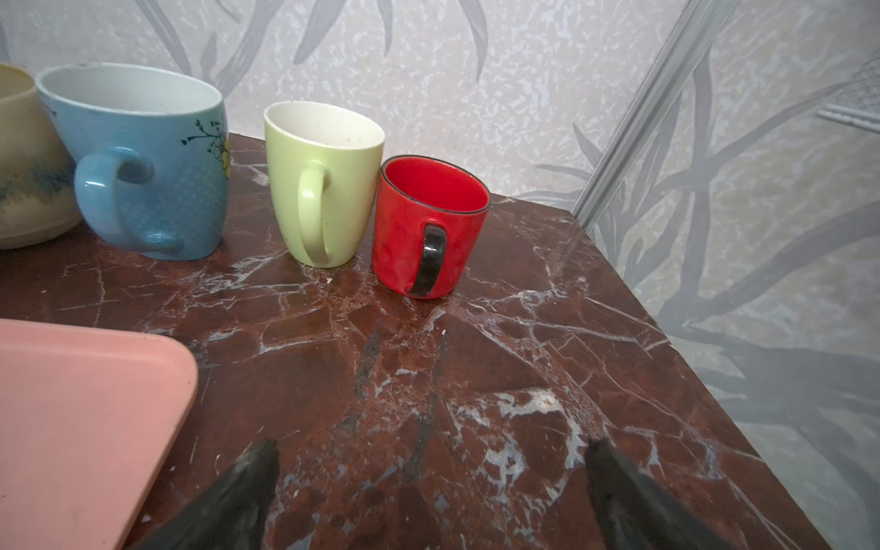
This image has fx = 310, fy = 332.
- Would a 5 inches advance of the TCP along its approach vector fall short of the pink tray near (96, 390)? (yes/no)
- no
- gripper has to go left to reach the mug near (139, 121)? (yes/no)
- yes
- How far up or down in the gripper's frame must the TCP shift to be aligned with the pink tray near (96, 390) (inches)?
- It's 1.2 inches down.
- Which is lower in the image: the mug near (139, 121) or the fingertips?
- In the image, the fingertips appear lower than the mug near (139, 121).
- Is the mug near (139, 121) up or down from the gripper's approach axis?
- The gripper should go up.
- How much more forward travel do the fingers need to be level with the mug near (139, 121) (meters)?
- Still 0.117 meters.
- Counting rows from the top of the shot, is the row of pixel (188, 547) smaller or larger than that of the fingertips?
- The row number is larger for pixel (188, 547).
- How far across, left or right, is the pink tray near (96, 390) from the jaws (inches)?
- 6.5 inches to the left.
